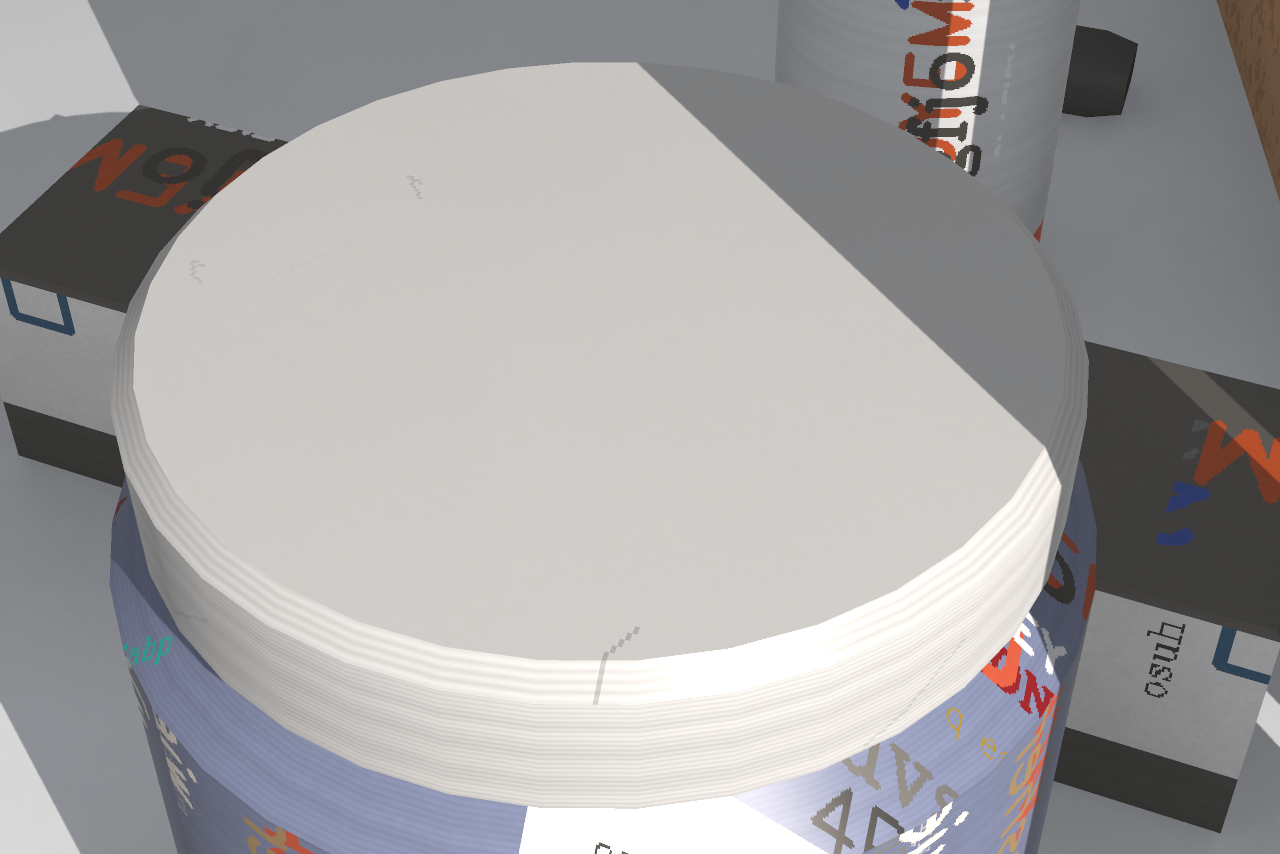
[request] How far is the surface at <301, 569> from where the picture was taken?
1: 69 mm
2: 136 mm
[reply] 2
[request] Depth comparison between the surface at <704, 349> and the surface at <724, 702>: which is farther?
1: the surface at <704, 349>
2: the surface at <724, 702>
[reply] 1
[request] Tell me how far into the scene the jar @ <603, 484> sits, measured from the camera.
1: 72 mm
2: 142 mm
[reply] 2
[request] does the surface at <310, 700> sit closer to the lens than the surface at <881, 221> does
1: No
2: Yes
[reply] 2
[request] Estimate how far from the lens the surface at <439, 413> is.
1: 312 mm
2: 1394 mm
3: 659 mm
4: 147 mm
[reply] 4
[request] camera to the surface at <674, 257> distance pls
1: 115 mm
2: 226 mm
3: 316 mm
4: 161 mm
[reply] 4
[request] Work out how far the surface at <881, 221> is from the jar @ <603, 484>.
1: 27 mm
2: 38 mm
3: 13 mm
4: 19 mm
[reply] 2
